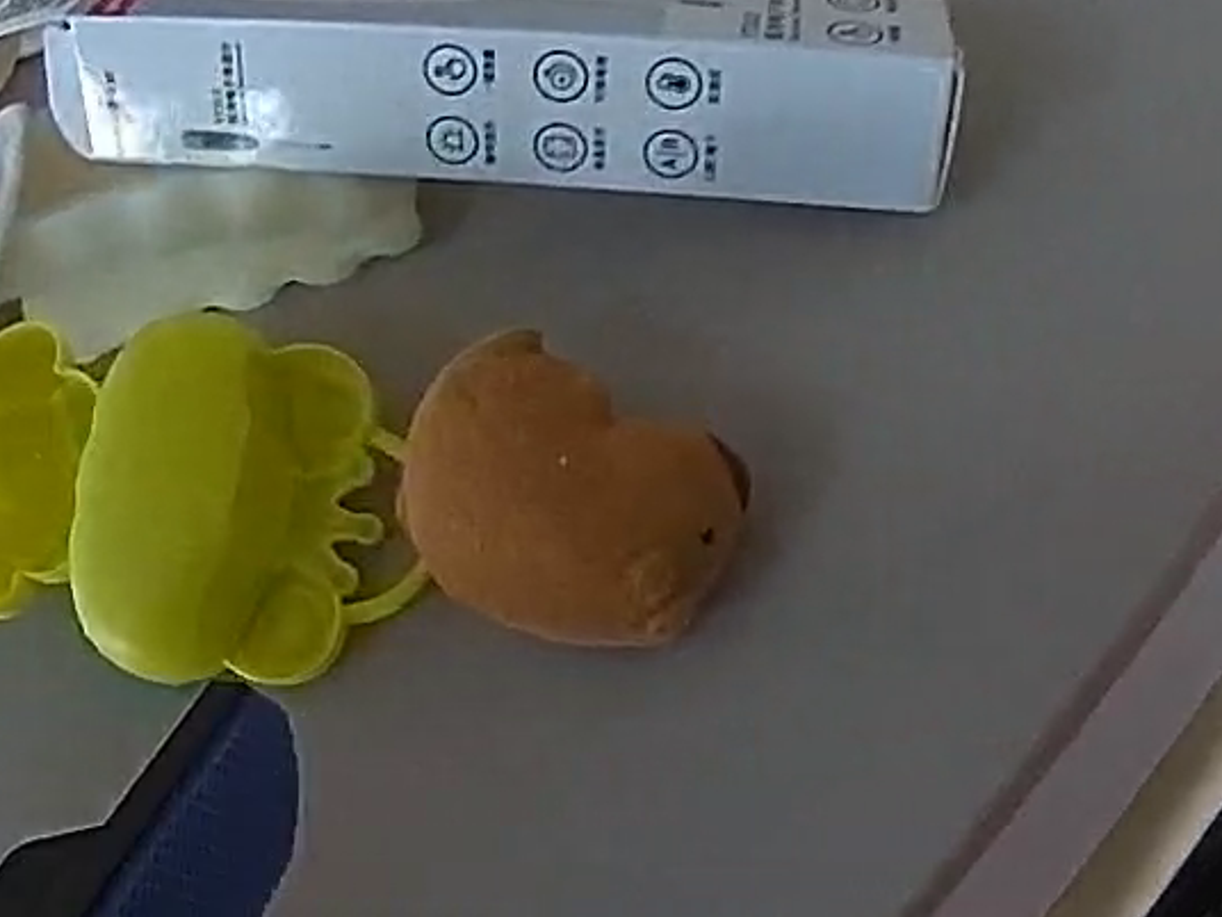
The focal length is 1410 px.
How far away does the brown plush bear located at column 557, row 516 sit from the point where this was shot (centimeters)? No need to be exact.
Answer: Approximately 18 centimeters.
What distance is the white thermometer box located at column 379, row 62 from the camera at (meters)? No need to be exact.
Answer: The camera is 0.20 meters from the white thermometer box located at column 379, row 62.
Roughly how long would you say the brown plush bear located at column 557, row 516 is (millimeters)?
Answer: Maybe 46 millimeters.
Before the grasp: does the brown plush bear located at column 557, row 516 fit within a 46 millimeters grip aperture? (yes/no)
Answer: Yes.
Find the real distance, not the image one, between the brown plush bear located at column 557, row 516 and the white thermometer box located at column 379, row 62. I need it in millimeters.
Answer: Approximately 76 millimeters.
